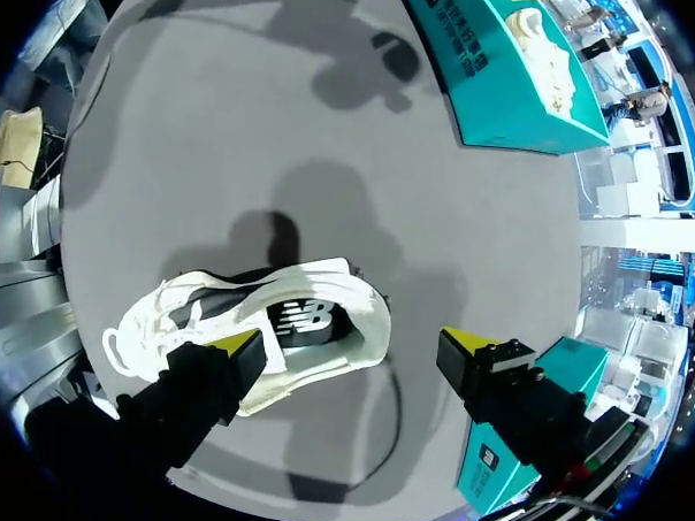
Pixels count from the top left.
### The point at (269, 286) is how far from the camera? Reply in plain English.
The point at (269, 286) appears at a camera distance of 16.6 centimeters.

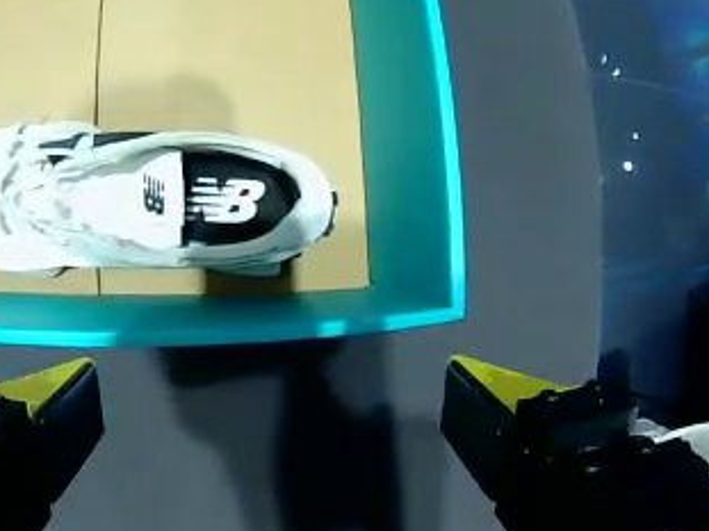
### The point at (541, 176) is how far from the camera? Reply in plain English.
The point at (541, 176) appears at a camera distance of 44.9 centimeters.

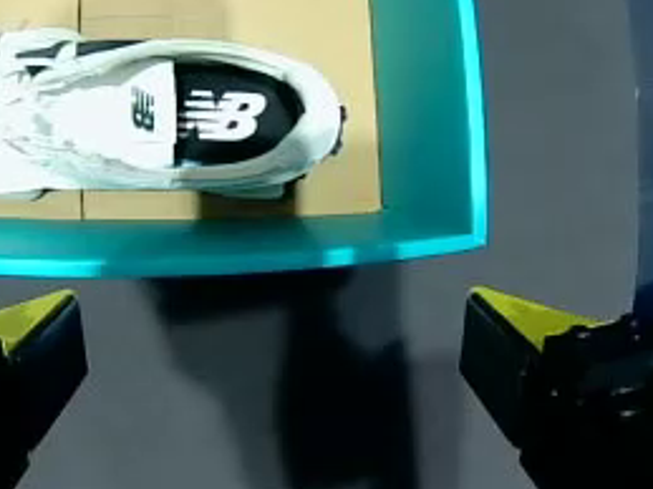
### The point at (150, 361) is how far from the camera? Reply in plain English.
The point at (150, 361) appears at a camera distance of 37.2 centimeters.

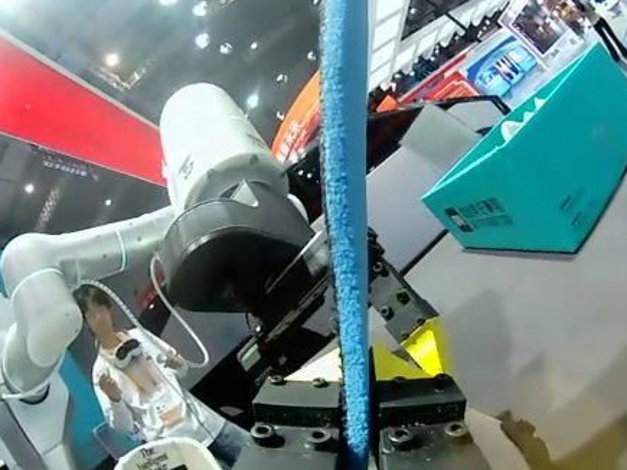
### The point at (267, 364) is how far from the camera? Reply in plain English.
The point at (267, 364) appears at a camera distance of 20.1 centimeters.

